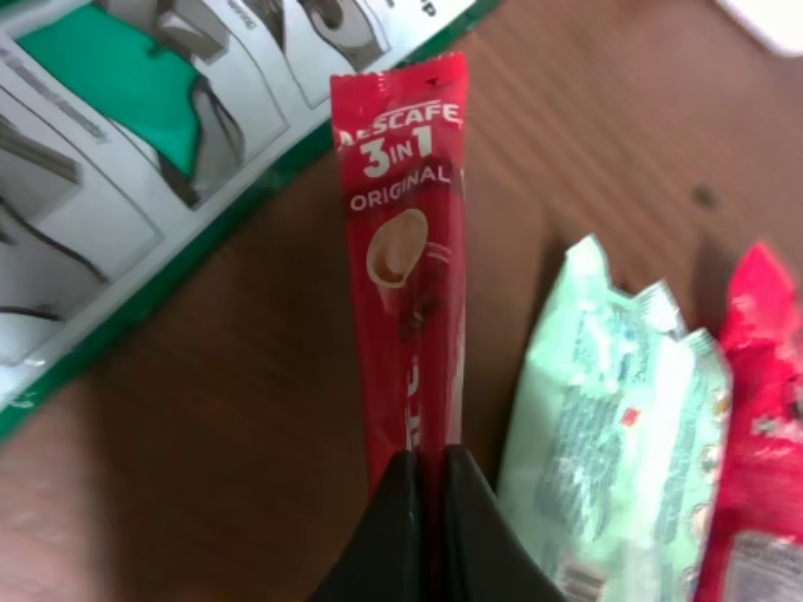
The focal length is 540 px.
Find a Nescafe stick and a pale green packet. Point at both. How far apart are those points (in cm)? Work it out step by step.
Nescafe stick: pixel (410, 251), depth ≈ 10.5 cm
Pale green packet: pixel (609, 420), depth ≈ 15.6 cm
Gap in the image plane ≈ 7.1 cm
Depth gap = 15.6 − 10.5 = 5.1 cm
Straight-line distance = √(gap in the image plane² + depth gap²) = √(7.1² + 5.1²) = 8.7 cm
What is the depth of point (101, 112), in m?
0.115
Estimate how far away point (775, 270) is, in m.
0.206
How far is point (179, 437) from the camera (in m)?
0.122
